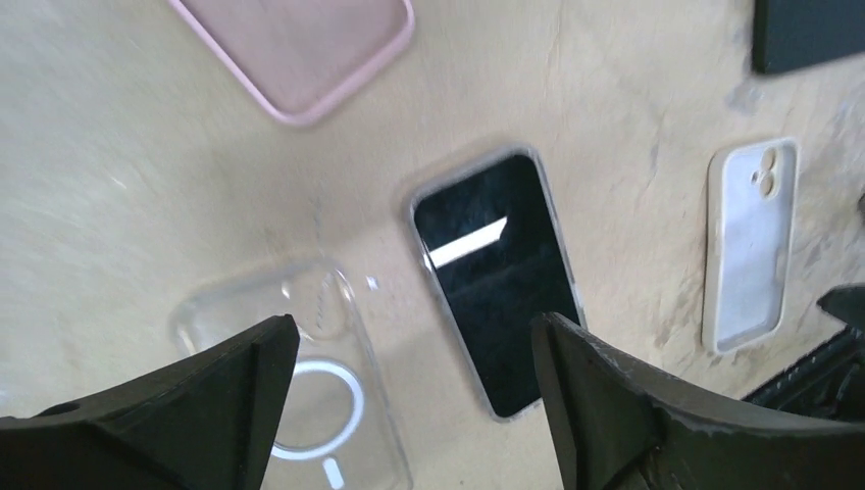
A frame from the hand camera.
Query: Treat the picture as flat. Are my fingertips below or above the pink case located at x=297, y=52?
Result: Below.
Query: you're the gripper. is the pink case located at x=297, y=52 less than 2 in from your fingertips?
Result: Nope.
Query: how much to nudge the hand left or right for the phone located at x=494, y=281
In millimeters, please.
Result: Right by 36 mm.
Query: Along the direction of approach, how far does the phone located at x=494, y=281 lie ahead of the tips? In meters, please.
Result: ~0.061 m.
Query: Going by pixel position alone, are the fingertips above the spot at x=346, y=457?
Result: Yep.
